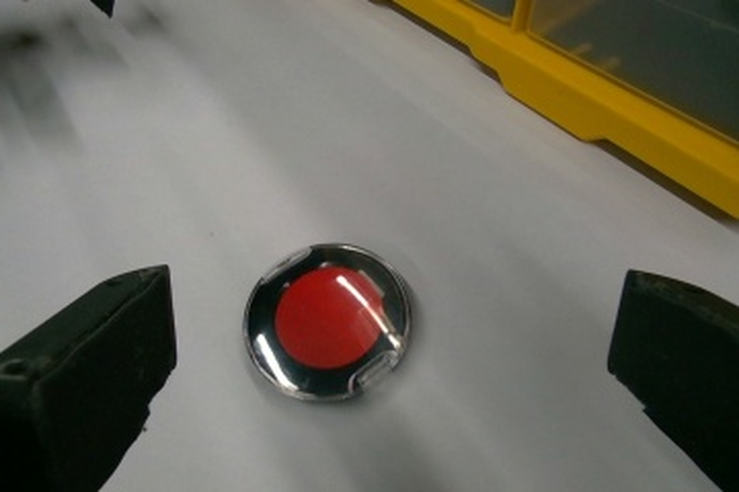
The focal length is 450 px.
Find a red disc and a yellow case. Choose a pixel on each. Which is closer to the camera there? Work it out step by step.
Red disc: pixel (329, 316), depth ~ 16.6 cm
Yellow case: pixel (602, 109), depth ~ 19.1 cm
Depths: 16.6 < 19.1
Answer: red disc
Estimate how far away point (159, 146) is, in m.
0.241
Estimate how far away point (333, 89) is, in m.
0.251
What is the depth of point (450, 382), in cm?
15.5
